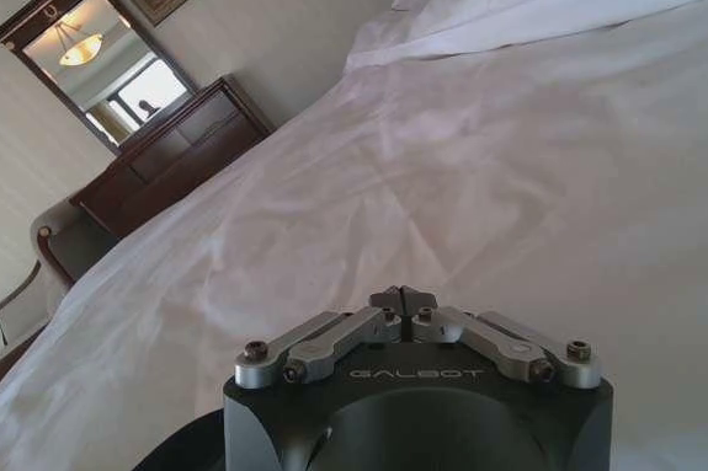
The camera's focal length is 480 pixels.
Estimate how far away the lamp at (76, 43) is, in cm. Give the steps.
Physical size ~ 23.0 cm
Edges: (62, 43), (101, 43)
Size in pixels = 101 - 62 = 39 px
Depth = focal length * physical size / size in pixels = 480 * 23.0 / 39 = 283.1 cm
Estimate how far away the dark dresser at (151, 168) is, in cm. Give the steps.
Physical size ~ 116.3 cm
Edges: (90, 213), (248, 99)
Size in pixels = sqrt((248 - 90)**2 + (213 - 99)**2) = 195 px
Depth = focal length * physical size / size in pixels = 480 * 116.3 / 195 = 286.3 cm
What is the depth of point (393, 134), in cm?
61.4
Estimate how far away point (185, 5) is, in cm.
307.8
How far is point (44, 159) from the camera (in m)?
3.167
